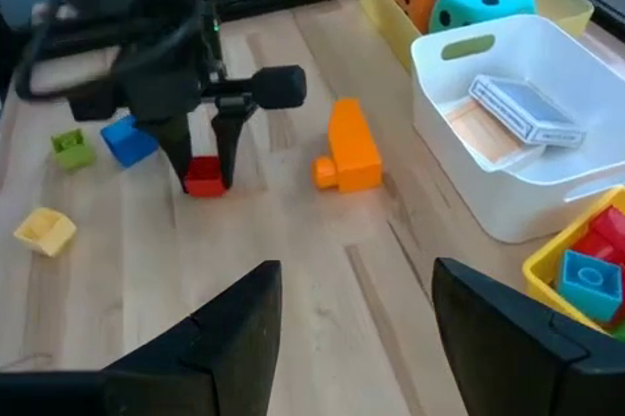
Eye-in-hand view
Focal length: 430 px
If someone who confuses left with right were asked to point at the object on the left here, which would they point at, the orange block @ (349, 172) or the small blue block @ (589, 289)?
Answer:
The small blue block
Which side of the photo is the small blue block @ (589, 289) on, right or left?
Answer:
Right
Suppose the orange block @ (349, 172) were placed in the small blue block @ (589, 289)'s spot. Would it appear smaller in the camera image than it does now?
Answer:
No
Scanning the photo bottom row first and moving up, which gets encountered earlier, the orange block @ (349, 172) or the small blue block @ (589, 289)?
Answer:
The small blue block
